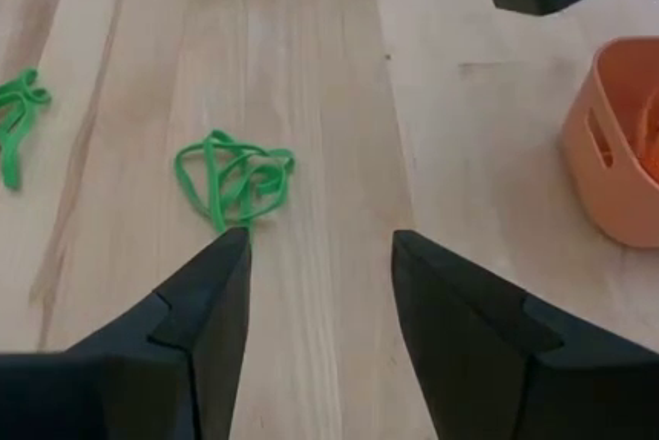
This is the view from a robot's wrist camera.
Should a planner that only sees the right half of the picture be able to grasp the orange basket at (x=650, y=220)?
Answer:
yes
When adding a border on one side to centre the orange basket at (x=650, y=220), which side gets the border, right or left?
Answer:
right
